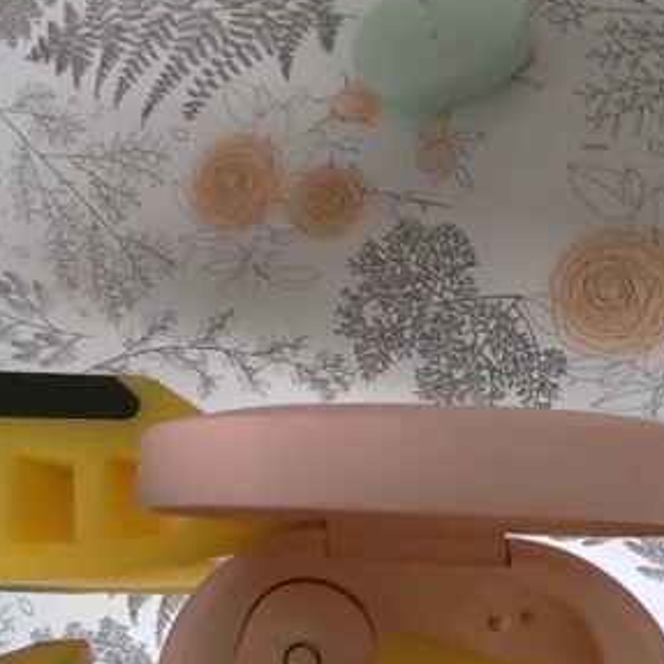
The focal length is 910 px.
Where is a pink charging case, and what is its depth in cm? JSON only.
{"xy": [563, 625], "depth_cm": 10.1}
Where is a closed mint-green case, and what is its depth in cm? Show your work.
Location: (445, 35)
Edges: (356, 75), (528, 6)
Size in the image = √((528 − 356)² + (75 − 6)²) = 185 px
Real size ≈ 5.9 cm
Depth = focal length × real size ÷ size in the image = 910 × 5.9 ÷ 185 = 29.0 cm
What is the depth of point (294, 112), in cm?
34.9
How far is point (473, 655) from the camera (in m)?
0.08
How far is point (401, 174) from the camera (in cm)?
32.3
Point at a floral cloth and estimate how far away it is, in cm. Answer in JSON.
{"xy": [170, 58], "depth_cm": 38.4}
